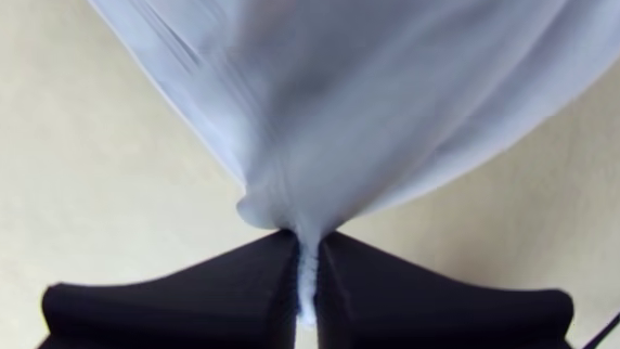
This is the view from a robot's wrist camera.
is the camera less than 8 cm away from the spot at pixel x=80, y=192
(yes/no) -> no
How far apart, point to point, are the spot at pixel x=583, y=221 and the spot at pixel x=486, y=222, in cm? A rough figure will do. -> Just about 7 cm.
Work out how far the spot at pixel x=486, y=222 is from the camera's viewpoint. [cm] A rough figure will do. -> Depth: 16 cm.
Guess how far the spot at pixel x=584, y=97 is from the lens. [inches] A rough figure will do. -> Roughly 6 in from the viewpoint.
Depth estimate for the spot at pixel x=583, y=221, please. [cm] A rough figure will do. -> 17 cm from the camera.
